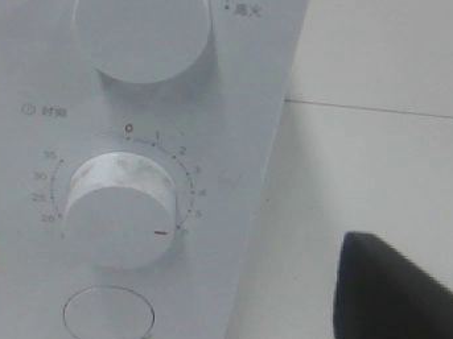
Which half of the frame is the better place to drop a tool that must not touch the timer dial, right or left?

right

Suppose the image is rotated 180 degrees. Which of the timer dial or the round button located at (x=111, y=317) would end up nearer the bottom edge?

the timer dial

